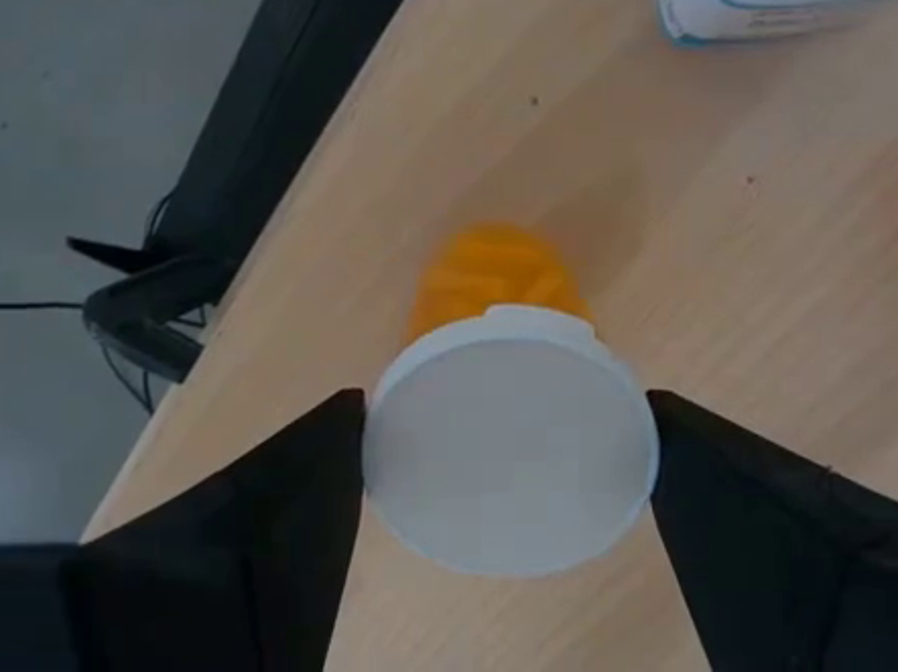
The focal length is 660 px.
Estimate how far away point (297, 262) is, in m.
0.176
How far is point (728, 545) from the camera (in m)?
0.079
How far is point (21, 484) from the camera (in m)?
1.475
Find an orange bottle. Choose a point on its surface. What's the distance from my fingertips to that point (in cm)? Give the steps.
Where the fingertips would meet: pixel (514, 427), depth ≈ 11.0 cm
Orange bottle: pixel (510, 435), depth ≈ 9.4 cm
Ahead = object depth - fingertip depth = 9.4 - 11.0 = -1.6 cm
Right of the fingertips ≈ -0.2 cm
Down from the fingertips ≈ -0.1 cm
Straight-line distance = sqrt(ahead^2 + right^2 + down^2) = sqrt((-1.6)^2 + (-0.2)^2 + (-0.1)^2) = 1.6 cm
